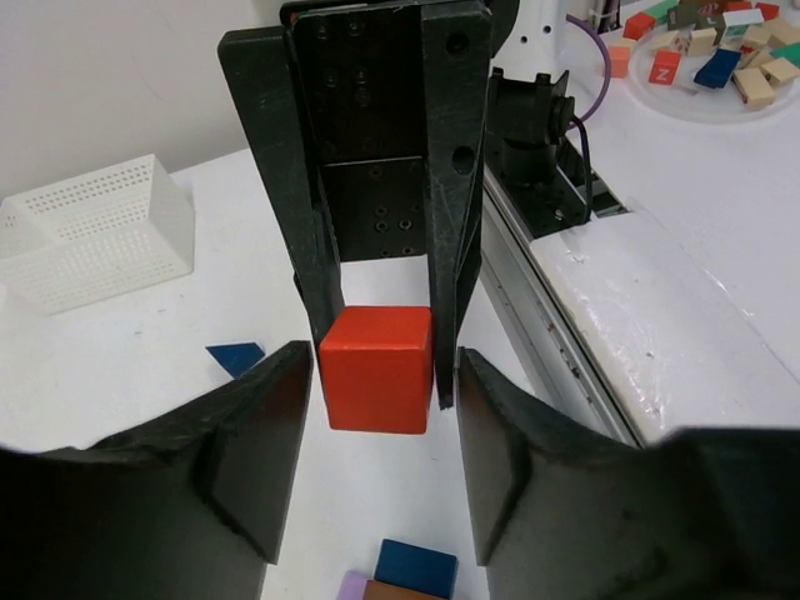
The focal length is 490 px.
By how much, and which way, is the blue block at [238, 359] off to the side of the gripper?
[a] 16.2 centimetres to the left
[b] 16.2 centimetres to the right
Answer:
[a] 16.2 centimetres to the left
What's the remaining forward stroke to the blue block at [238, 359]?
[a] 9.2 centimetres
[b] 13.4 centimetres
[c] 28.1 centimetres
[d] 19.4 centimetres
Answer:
[d] 19.4 centimetres
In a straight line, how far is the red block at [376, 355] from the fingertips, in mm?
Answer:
12 millimetres
